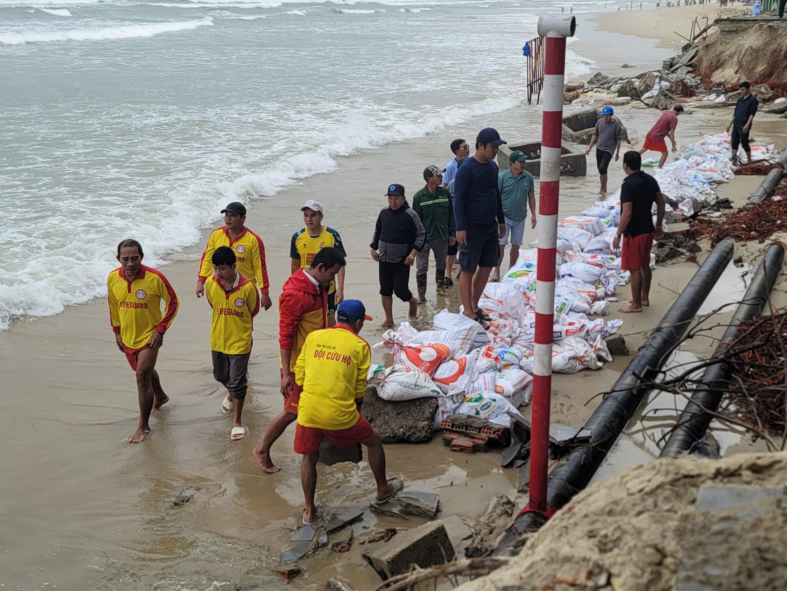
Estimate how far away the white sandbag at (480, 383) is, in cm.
593.0
